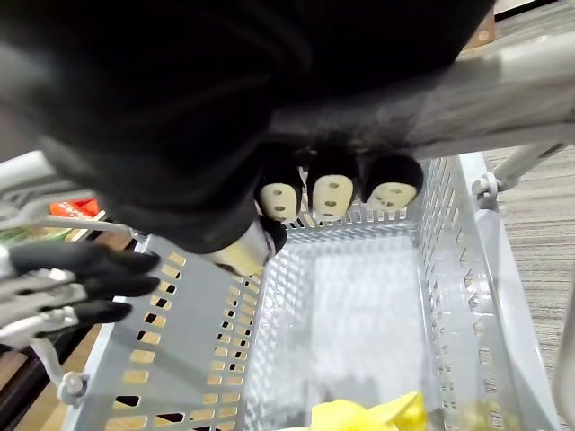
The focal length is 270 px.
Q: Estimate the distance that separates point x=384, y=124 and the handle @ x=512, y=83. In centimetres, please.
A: 2.4 cm
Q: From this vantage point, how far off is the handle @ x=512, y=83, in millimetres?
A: 53 mm
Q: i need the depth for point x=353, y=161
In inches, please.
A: 3.0 in
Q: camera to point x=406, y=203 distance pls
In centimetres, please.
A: 8.3 cm
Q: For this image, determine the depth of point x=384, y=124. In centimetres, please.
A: 6.5 cm
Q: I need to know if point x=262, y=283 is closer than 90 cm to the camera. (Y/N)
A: Y
